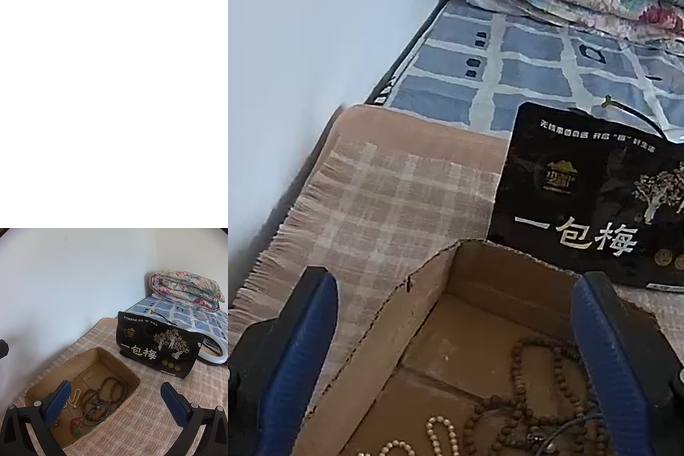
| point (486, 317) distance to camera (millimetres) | 382 |
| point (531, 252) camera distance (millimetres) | 431 |
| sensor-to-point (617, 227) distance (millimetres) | 413 |
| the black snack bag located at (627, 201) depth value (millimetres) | 401 |
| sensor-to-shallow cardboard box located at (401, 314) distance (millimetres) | 330 |
